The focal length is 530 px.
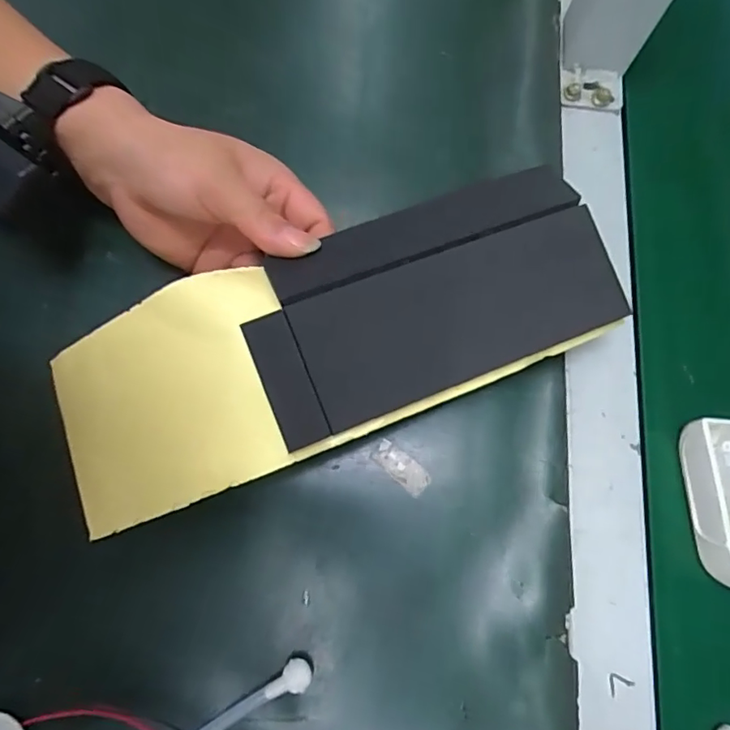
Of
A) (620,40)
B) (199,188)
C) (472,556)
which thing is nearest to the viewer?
(199,188)

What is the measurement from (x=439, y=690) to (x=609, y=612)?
9.4 centimetres

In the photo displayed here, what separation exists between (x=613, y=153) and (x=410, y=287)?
0.191m

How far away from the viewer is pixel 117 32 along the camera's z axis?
0.421m

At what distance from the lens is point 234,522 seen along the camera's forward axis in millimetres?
275

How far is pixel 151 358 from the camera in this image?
25.7 cm

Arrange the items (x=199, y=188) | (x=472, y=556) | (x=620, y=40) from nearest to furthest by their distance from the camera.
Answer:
(x=199, y=188)
(x=472, y=556)
(x=620, y=40)

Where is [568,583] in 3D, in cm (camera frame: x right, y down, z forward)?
(9.9, 10.6, 25.8)

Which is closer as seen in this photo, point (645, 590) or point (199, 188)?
point (199, 188)

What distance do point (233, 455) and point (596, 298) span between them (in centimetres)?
18.8

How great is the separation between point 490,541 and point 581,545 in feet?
0.156

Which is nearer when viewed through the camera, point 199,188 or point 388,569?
point 199,188

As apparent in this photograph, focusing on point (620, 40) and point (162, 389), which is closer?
point (162, 389)

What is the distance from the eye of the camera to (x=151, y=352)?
0.842 ft

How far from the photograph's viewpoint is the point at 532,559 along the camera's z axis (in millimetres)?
264

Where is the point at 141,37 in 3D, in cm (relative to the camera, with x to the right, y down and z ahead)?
(-17.6, -25.8, 41.8)

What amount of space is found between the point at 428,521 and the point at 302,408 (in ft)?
0.313

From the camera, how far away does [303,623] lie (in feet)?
0.857

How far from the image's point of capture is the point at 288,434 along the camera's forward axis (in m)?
0.232

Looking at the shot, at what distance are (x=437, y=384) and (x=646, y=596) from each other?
0.157 meters

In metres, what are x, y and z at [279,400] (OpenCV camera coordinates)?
(-0.038, 0.016, 0.234)

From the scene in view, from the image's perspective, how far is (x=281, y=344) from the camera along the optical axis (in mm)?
234

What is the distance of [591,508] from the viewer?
0.277 meters
